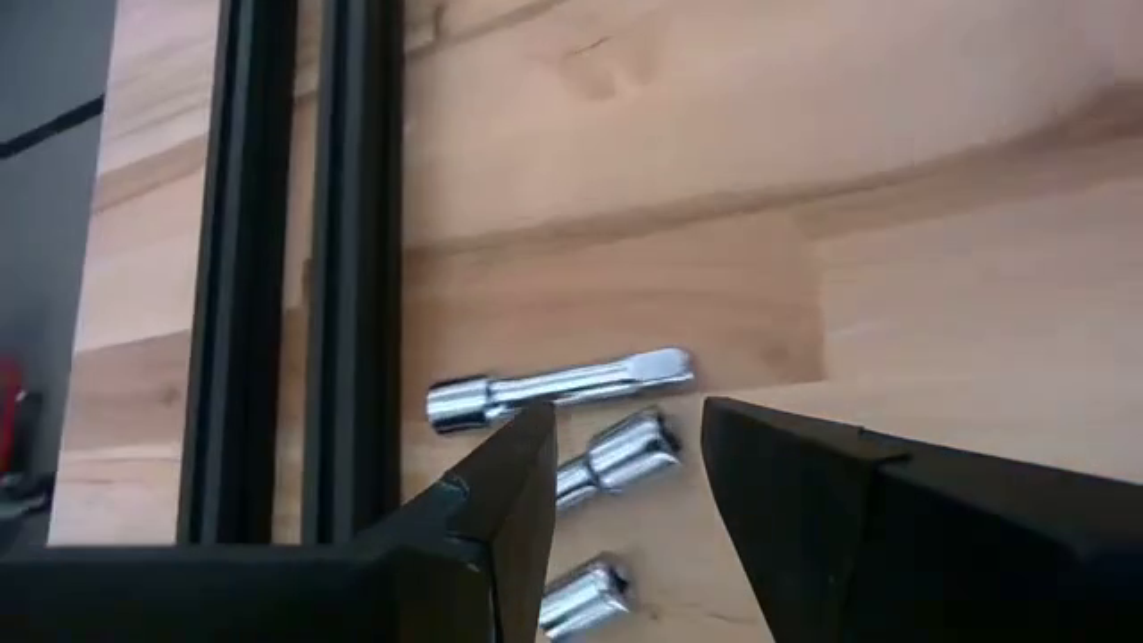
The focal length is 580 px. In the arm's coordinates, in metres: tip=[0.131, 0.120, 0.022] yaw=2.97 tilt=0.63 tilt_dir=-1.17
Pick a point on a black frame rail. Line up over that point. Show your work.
Black frame rail: pixel (252, 268)
Going straight down, the gripper lands at: (670, 427)
Offset right in the image ≈ -0.150 m
Offset up in the image ≈ 0.056 m
Image right, in the arm's axes = (cos(yaw), sin(yaw)) = (cos(2.97), sin(2.97)) = (-0.985, 0.171)
Image up, in the arm's axes = (-sin(yaw), cos(yaw)) = (-0.171, -0.985)
Move = offset right × image right + offset up × image up = -0.150 × (-0.985, 0.171) + 0.056 × (-0.171, -0.985) = (0.138, -0.081) m
New position = tip + move = (0.131, 0.120) + (0.138, -0.081) = (0.269, 0.039) m
Length of the move = √(0.138² + (-0.081)²) = 0.160 m
Already lined up (within 0.02 m)? 0.160 ≥ 0.02, so no
